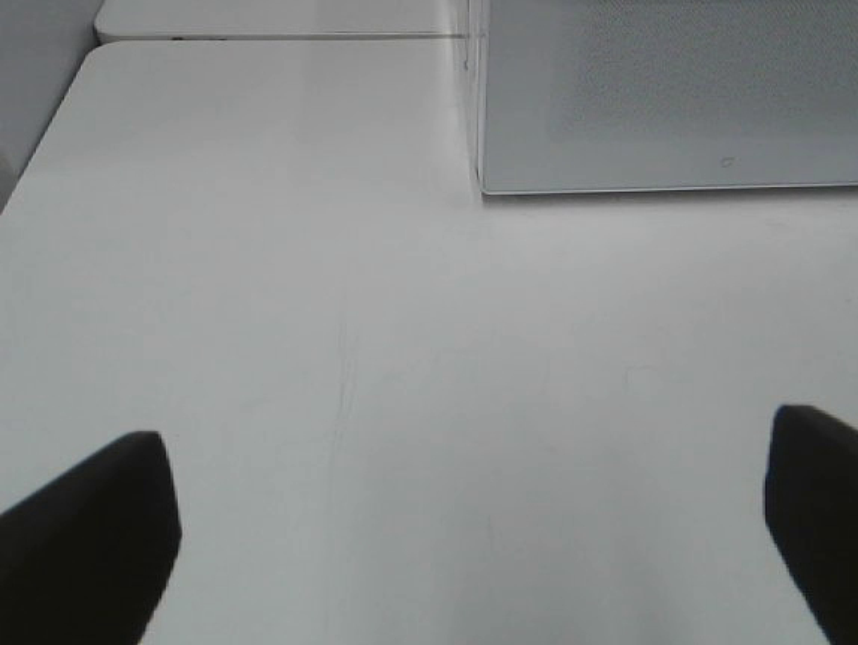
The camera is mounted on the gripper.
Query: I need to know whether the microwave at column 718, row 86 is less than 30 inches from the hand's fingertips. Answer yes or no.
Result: Yes.
